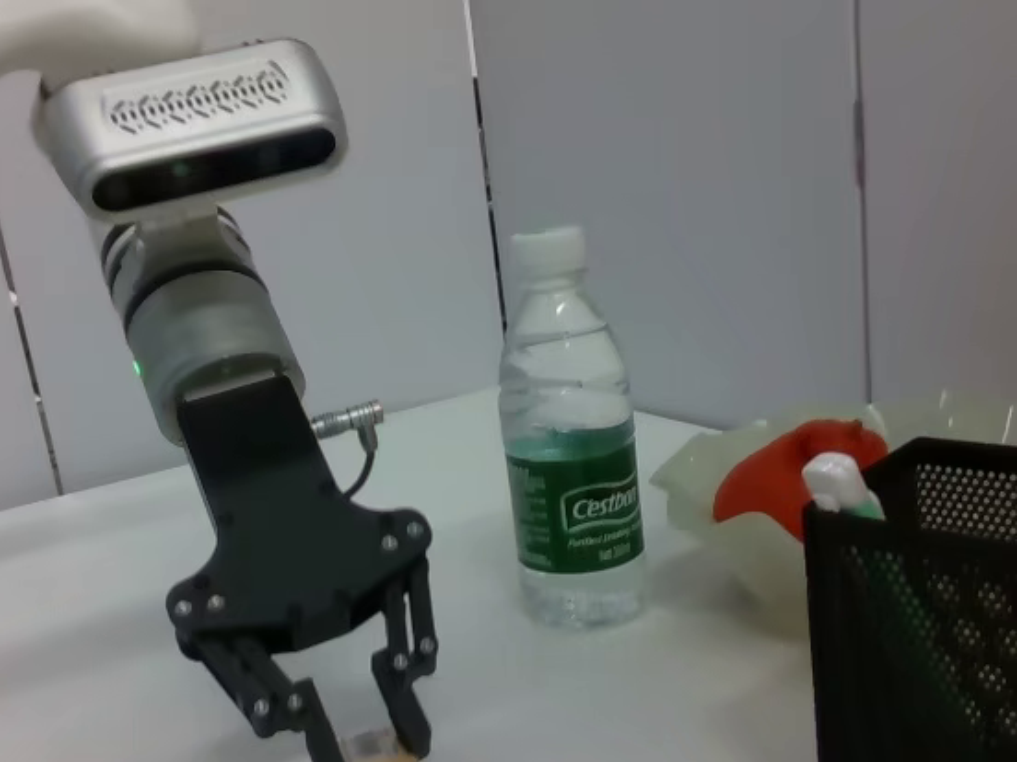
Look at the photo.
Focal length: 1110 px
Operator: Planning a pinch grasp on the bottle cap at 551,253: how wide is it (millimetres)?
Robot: 19
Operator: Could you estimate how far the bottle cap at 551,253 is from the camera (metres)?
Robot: 0.474
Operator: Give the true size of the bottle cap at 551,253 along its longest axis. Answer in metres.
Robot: 0.030
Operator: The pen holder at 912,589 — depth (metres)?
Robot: 0.295
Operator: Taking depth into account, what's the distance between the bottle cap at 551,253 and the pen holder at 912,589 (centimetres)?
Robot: 22.8
